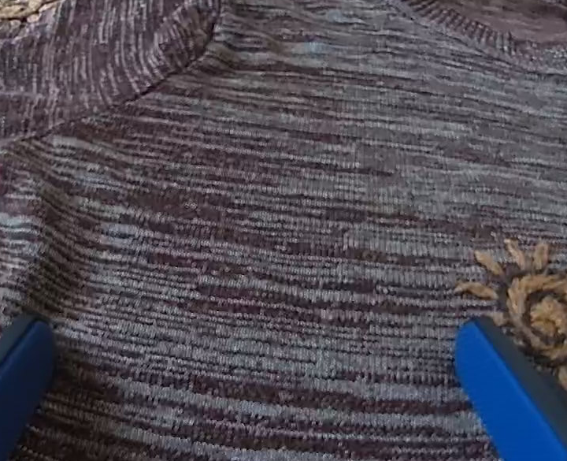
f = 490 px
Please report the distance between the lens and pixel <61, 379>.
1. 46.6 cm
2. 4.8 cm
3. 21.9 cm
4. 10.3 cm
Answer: 4
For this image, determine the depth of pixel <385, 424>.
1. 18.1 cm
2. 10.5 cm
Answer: 2
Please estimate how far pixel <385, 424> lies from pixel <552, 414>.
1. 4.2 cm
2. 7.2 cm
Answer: 1
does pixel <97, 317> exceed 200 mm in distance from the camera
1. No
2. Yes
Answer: 1
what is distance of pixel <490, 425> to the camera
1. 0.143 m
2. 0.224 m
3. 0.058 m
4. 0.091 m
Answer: 4
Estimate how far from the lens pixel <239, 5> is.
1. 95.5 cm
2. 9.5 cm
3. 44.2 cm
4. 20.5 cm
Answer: 4
